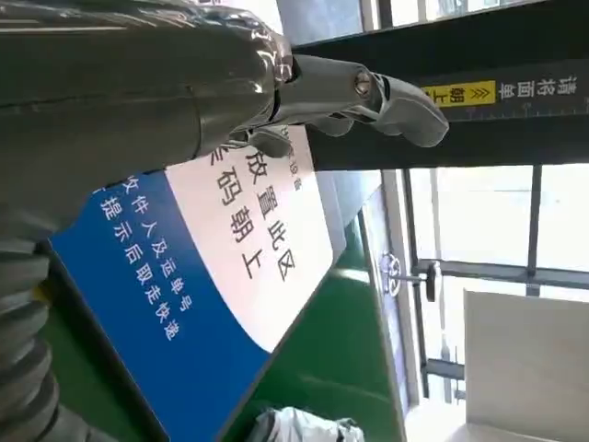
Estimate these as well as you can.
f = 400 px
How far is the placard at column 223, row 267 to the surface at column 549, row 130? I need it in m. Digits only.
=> 0.27
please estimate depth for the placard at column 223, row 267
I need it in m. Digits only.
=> 0.30
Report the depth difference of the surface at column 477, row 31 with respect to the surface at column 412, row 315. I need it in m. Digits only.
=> -2.01
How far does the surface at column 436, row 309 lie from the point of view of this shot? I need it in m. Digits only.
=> 2.44
